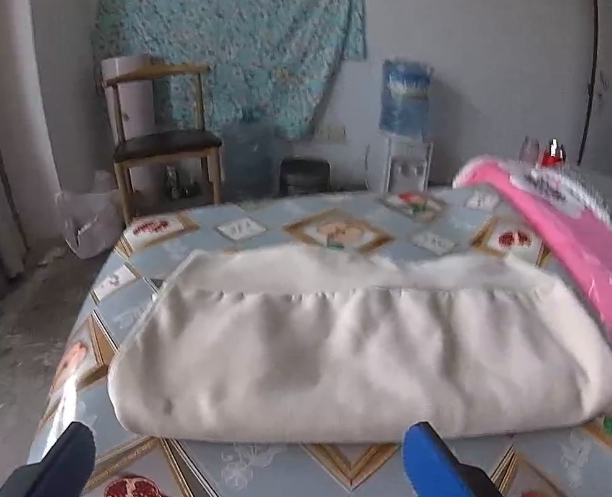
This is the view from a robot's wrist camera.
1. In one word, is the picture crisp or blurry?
Blurry
2. How far away from the viewer does the cloth seen at x=362, y=365 sit? Answer in m. No need to be exact. Tell me briefly.
Roughly 0.31 m.
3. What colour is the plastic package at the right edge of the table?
Bright pink and white
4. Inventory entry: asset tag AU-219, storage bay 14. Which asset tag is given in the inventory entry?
The asset tag is AU-219.
5. In this picture, how far from the camera is the spot at pixel x=306, y=106? Answer in m. No need to be exact. Tell me briefly.
Maybe 1.89 m.
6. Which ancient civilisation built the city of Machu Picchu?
Machu Picchu was built by the Inca.
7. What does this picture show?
A cream-coloured piece of fabric lies on a table with a patterned covering, with two gripper tips in the foreground and a wooden chair and a water dispenser in the background.
